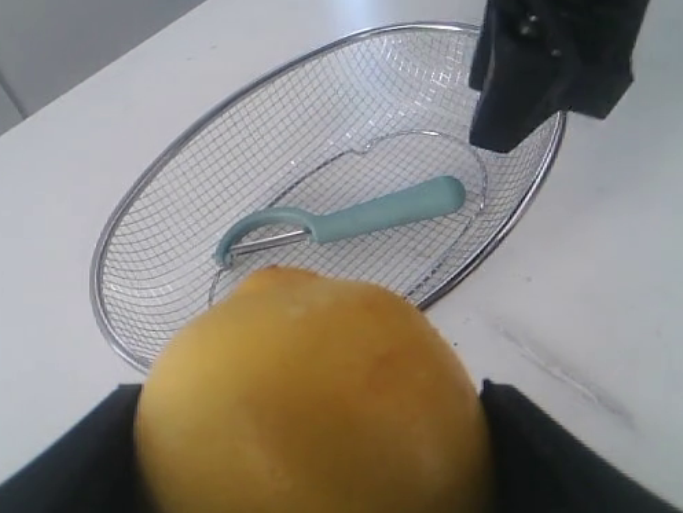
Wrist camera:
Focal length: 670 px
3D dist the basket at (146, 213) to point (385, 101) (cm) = 18.8
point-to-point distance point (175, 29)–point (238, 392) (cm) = 61.8
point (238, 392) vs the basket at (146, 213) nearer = point (238, 392)
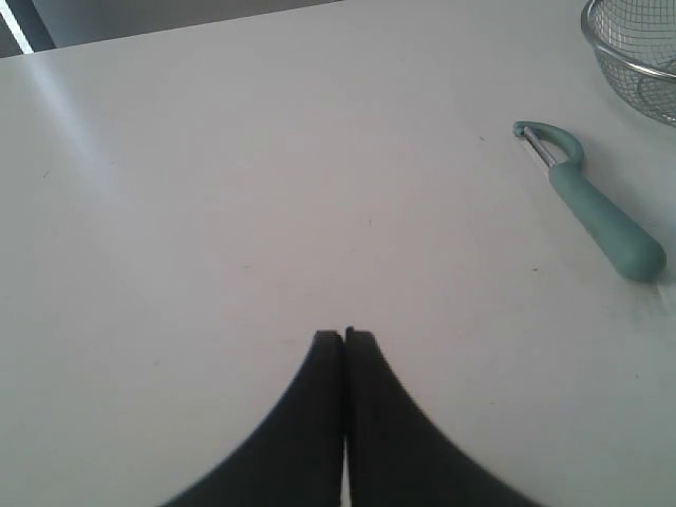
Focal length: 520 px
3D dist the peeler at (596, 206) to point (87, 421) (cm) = 30.1
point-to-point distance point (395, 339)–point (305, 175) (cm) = 16.8
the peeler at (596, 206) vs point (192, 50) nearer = peeler at (596, 206)
